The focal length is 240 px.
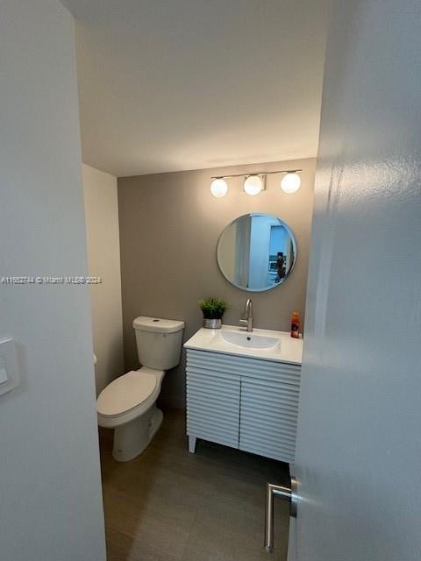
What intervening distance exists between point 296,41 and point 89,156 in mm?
1434

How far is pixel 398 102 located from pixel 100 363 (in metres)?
2.28

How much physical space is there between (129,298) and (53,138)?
5.51 ft

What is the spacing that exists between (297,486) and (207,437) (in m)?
1.13

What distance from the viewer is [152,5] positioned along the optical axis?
68cm

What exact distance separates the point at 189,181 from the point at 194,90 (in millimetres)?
940

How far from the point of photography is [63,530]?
0.79 meters

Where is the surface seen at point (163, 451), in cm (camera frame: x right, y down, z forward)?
(-34, 124, 172)

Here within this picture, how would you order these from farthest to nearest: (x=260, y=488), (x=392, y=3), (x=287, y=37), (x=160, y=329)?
(x=160, y=329), (x=260, y=488), (x=287, y=37), (x=392, y=3)

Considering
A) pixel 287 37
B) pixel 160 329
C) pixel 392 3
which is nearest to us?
pixel 392 3

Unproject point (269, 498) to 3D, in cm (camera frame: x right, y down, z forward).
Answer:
(15, 54, 59)

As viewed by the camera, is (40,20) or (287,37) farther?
(287,37)

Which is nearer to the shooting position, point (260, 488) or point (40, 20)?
point (40, 20)

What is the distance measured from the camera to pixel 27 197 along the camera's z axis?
0.63 metres

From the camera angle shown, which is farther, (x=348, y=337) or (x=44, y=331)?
(x=44, y=331)

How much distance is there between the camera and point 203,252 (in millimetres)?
1979

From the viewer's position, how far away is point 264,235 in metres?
1.83

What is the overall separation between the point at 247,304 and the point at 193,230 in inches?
29.6

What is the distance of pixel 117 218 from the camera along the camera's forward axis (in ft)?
7.07

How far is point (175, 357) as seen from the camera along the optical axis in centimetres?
203

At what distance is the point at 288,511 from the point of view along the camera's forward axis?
137 centimetres

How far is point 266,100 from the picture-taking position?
106cm

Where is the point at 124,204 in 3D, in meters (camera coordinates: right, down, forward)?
(-0.78, -0.68, 2.13)
